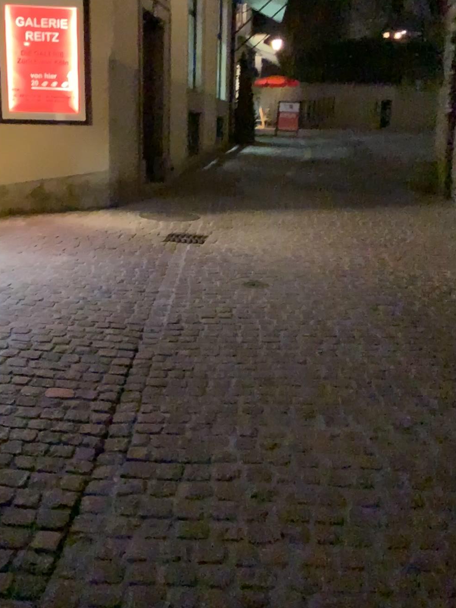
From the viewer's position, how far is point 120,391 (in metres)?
3.27

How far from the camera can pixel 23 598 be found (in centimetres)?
194

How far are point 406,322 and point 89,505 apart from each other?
8.18ft

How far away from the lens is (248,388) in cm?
336

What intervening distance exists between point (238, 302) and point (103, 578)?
9.23 feet

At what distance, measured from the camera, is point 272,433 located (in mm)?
2922

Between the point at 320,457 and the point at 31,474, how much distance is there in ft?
3.42

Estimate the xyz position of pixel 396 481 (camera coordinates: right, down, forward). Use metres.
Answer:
(0.58, 0.61, 2.56)

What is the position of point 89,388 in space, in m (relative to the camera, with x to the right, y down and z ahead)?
(-0.62, 0.38, 3.28)

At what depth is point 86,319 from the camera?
4.17 m

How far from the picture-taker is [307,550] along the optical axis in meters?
2.18

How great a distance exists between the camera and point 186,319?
4.33 metres

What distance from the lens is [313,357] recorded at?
377 centimetres

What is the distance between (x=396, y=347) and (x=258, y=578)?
2.09 m

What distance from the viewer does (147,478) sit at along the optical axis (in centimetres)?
257

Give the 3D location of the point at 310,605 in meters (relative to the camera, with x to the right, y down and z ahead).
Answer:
(0.21, 0.78, 1.95)
